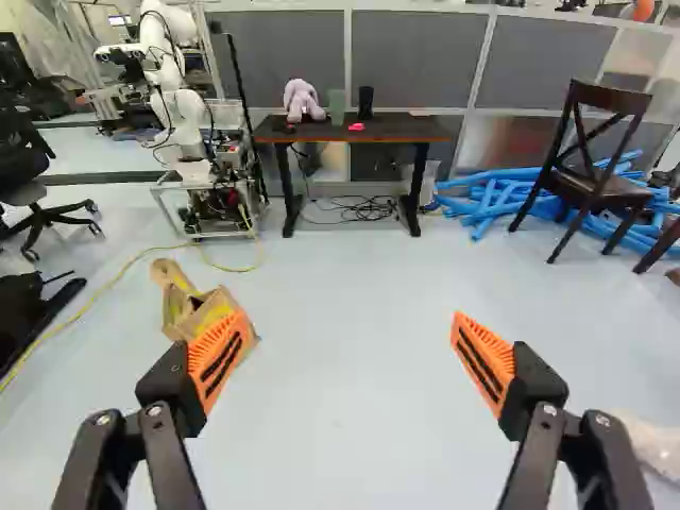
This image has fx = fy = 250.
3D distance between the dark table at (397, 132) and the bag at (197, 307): 1.27 meters
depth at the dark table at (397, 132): 1.36 meters
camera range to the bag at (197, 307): 0.93 meters
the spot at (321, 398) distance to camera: 0.94 meters
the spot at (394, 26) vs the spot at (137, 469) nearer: the spot at (137, 469)
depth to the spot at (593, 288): 1.40 meters
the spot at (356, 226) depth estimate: 1.82 meters
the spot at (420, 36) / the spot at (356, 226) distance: 1.18 meters
